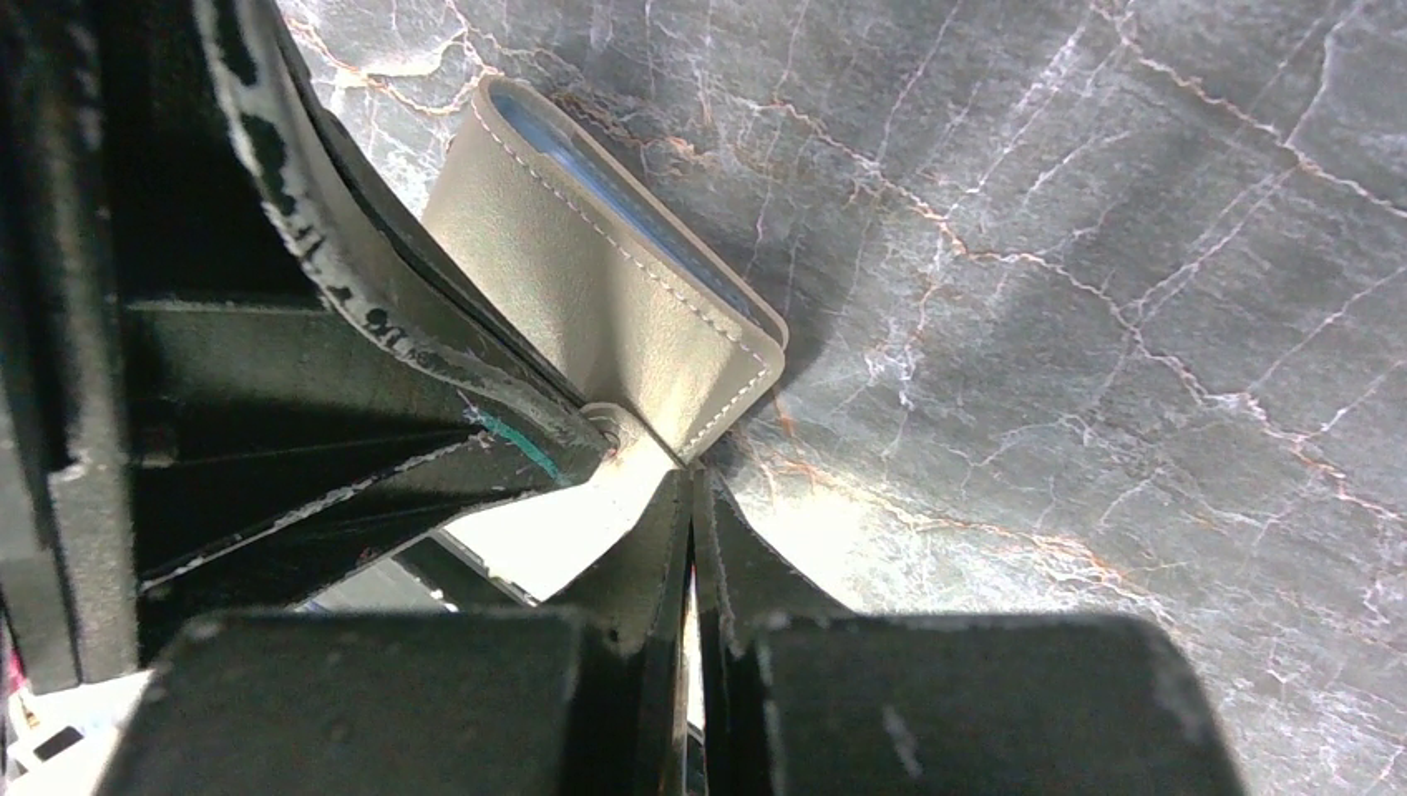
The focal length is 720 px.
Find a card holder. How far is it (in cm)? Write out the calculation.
Location: (593, 269)
Opposite edges: (455, 139), (742, 413)
Size in the image = sqrt((742 - 455)**2 + (413 - 139)**2) = 397 px
Physical size ~ 7.3 cm
Distance = focal length * physical size / size in the image = 720 * 7.3 / 397 = 13.2 cm
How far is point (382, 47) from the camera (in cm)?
15.1
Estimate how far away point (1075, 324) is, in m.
0.116
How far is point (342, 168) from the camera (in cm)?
7.9
